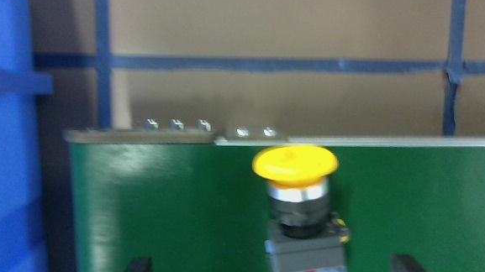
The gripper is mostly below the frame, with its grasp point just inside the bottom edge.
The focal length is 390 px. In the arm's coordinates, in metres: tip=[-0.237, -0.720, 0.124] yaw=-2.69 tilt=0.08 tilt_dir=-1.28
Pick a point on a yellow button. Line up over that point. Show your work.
Yellow button: at (290, 165)
Going straight down, the gripper lands at: (260, 229)
Gap right in the image ~ 0.015 m
Gap up in the image ~ 0.035 m
Image right, in the arm's axes = (cos(yaw), sin(yaw)) = (cos(-2.69), sin(-2.69)) = (-0.900, -0.436)
Image up, in the arm's axes = (-sin(yaw), cos(yaw)) = (0.436, -0.900)
Move = gap right * image right + gap up * image up = 0.015 * (-0.900, -0.436) + 0.035 * (0.436, -0.900) = (0.002, -0.038) m
Target = tip + move = (-0.237, -0.720) + (0.002, -0.038) = (-0.235, -0.758) m
Distance to move = sqrt(0.002**2 + (-0.038)**2) = 0.038 m
Already lined up (within 0.02 m)? 0.038 >= 0.02, so no
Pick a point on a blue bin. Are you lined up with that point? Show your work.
Blue bin: at (6, 256)
Going straight down, the gripper lands at: (260, 229)
Gap right in the image ~ -0.147 m
Gap up in the image ~ -0.019 m
Image right, in the arm's axes = (cos(yaw), sin(yaw)) = (cos(-2.69), sin(-2.69)) = (-0.900, -0.436)
Image up, in the arm's axes = (-sin(yaw), cos(yaw)) = (0.436, -0.900)
Move = gap right * image right + gap up * image up = -0.147 * (-0.900, -0.436) + (-0.019) * (0.436, -0.900) = (0.124, 0.081) m
Target = tip + move = (-0.237, -0.720) + (0.124, 0.081) = (-0.113, -0.639) m
Distance to move = sqrt(0.124**2 + 0.081**2) = 0.148 m
Lined up (within 0.02 m)? 0.148 >= 0.02, so no
